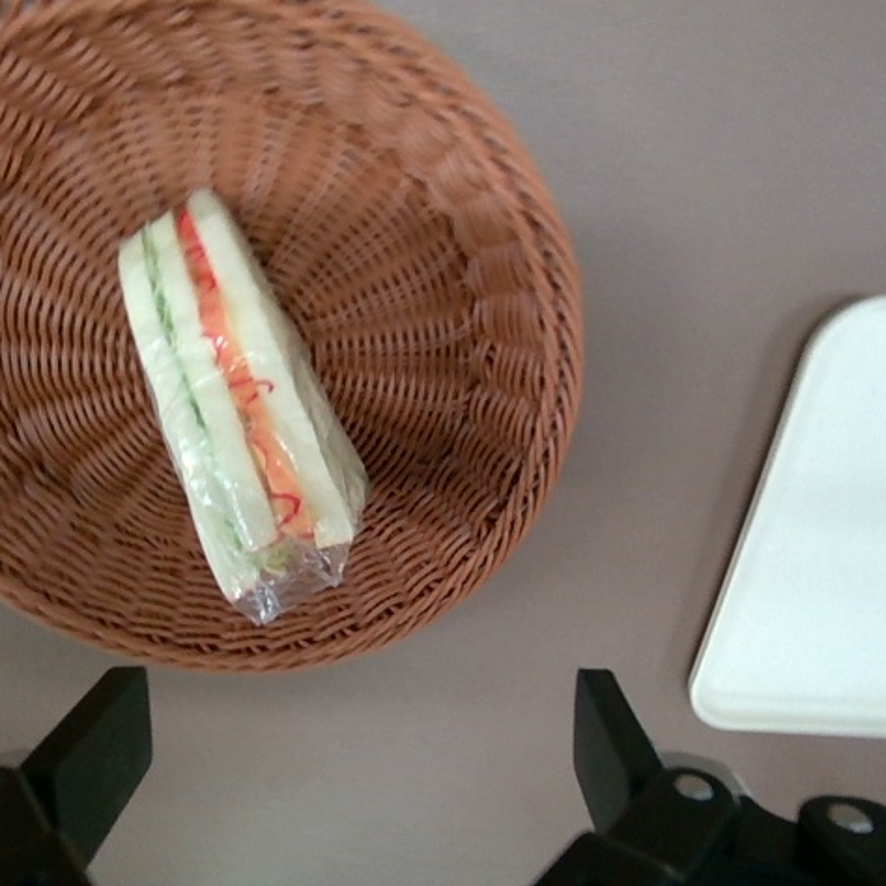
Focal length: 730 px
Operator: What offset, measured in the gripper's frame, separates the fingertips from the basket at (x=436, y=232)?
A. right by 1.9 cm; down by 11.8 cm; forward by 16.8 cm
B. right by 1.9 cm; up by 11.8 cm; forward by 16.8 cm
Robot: B. right by 1.9 cm; up by 11.8 cm; forward by 16.8 cm
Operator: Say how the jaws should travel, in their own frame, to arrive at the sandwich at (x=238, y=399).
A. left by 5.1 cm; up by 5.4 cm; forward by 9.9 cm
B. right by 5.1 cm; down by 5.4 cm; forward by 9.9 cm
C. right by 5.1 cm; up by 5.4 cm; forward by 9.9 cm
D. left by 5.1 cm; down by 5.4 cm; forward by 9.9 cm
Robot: A. left by 5.1 cm; up by 5.4 cm; forward by 9.9 cm
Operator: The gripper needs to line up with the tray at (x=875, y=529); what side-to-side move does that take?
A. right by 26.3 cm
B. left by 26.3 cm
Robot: A. right by 26.3 cm
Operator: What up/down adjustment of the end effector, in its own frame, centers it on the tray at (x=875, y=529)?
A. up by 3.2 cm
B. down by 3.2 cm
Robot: B. down by 3.2 cm
